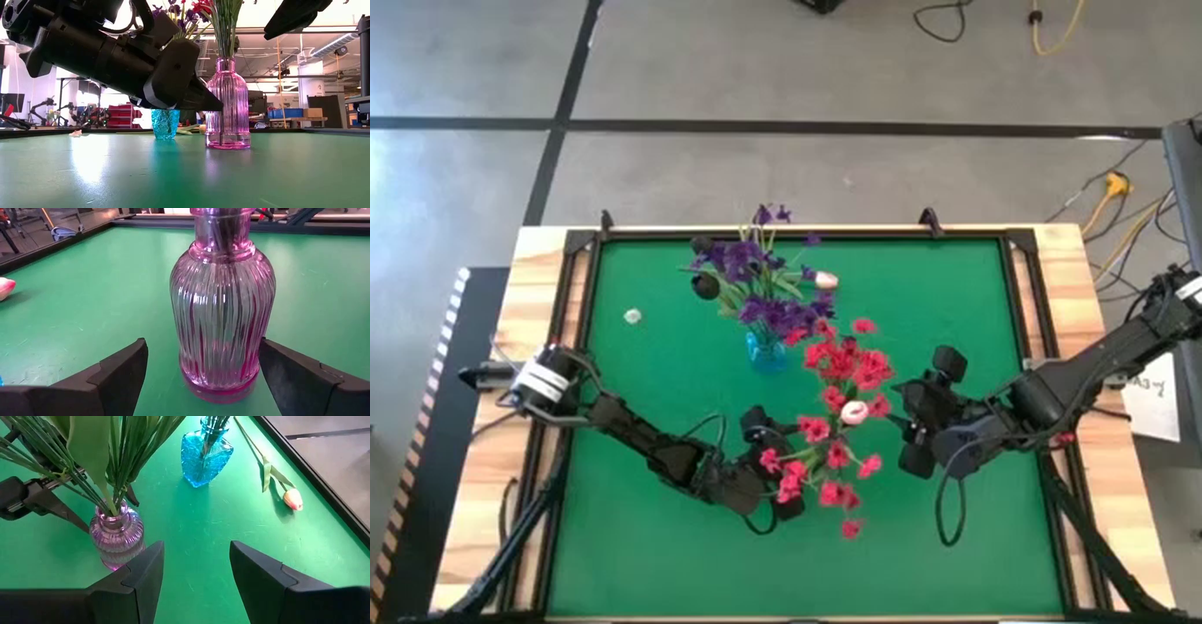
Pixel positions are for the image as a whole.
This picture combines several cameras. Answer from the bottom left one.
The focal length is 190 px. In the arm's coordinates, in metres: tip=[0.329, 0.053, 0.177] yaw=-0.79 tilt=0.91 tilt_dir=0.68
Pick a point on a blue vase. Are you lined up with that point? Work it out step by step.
Blue vase: pixel (206, 453)
Spot straight below the gripper: (174, 599)
Offset right in the image ≈ 0.039 m
Offset up in the image ≈ 0.209 m
Image right, in the arm's axes = (cos(yaw), sin(yaw)) = (cos(-0.79), sin(-0.79)) = (0.704, -0.710)
Image up, in the arm's axes = (-sin(yaw), cos(yaw)) = (0.710, 0.704)
Move = offset right · image right + offset up · image up = 0.039 · (0.704, -0.710) + 0.209 · (0.710, 0.704) = (0.176, 0.119) m
Goal = tip + move = (0.329, 0.053) + (0.176, 0.119) = (0.505, 0.172) m
Length of the move = √(0.176² + 0.119²) = 0.212 m
Lined up (within 0.02 m)? 0.212 ≥ 0.02, so no
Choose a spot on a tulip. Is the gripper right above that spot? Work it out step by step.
Tulip: pixel (291, 498)
Spot straight below the gripper: (174, 599)
Offset right in the image ≈ 0.232 m
Offset up in the image ≈ 0.191 m
Image right, in the arm's axes = (cos(yaw), sin(yaw)) = (cos(-0.79), sin(-0.79)) = (0.704, -0.710)
Image up, in the arm's axes = (-sin(yaw), cos(yaw)) = (0.710, 0.704)
Move = offset right · image right + offset up · image up = 0.232 · (0.704, -0.710) + 0.191 · (0.710, 0.704) = (0.299, -0.030) m
Goal = tip + move = (0.329, 0.053) + (0.299, -0.030) = (0.628, 0.023) m
Length of the move = √(0.299² + (-0.030)²) = 0.301 m
Lined up (within 0.02 m)? 0.301 ≥ 0.02, so no
